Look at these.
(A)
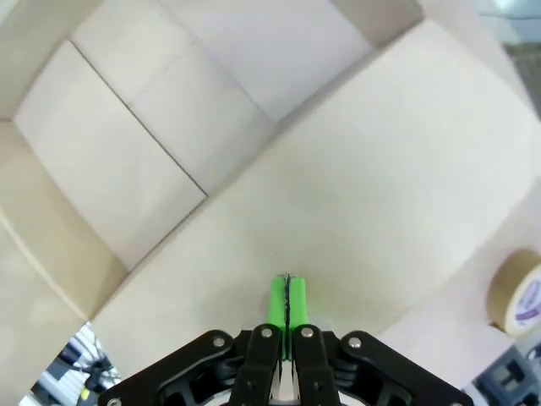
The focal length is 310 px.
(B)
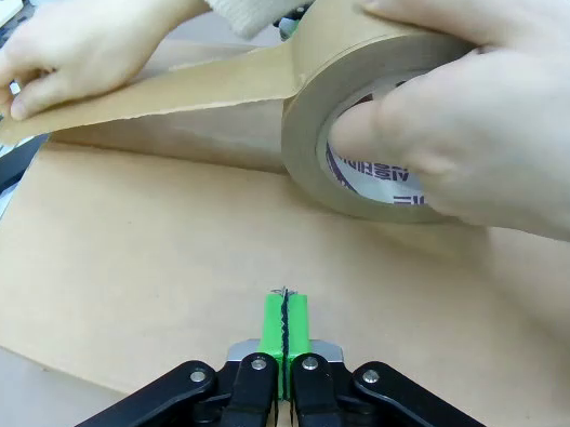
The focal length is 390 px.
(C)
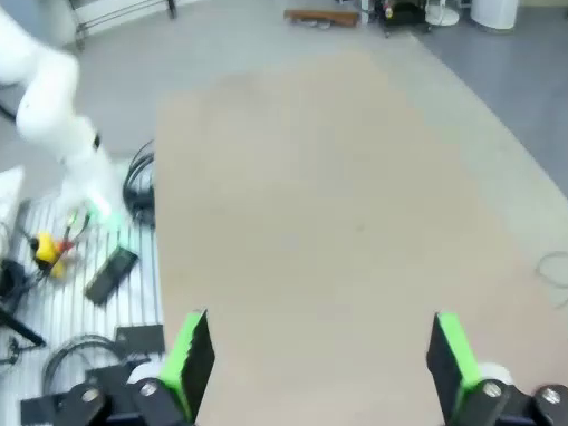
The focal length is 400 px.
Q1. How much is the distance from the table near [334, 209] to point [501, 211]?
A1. 54.5 inches

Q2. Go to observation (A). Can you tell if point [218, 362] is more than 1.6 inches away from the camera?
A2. yep

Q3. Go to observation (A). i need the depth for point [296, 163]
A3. 7.0 inches

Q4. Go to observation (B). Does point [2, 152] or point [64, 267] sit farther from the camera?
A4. point [2, 152]

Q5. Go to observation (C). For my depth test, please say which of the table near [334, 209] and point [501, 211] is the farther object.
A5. point [501, 211]

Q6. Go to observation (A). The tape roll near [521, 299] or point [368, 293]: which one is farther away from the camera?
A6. the tape roll near [521, 299]

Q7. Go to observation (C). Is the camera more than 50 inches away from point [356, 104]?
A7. nope

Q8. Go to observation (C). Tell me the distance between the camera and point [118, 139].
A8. 94.4 inches

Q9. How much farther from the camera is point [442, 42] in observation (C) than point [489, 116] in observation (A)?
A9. 101.8 inches

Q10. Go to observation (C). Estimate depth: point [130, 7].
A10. 141.8 inches

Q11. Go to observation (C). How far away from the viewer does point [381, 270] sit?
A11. 24.5 inches

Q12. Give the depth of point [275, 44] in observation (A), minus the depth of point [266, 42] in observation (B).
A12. -7.7 inches

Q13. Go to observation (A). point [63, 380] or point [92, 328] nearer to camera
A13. point [92, 328]

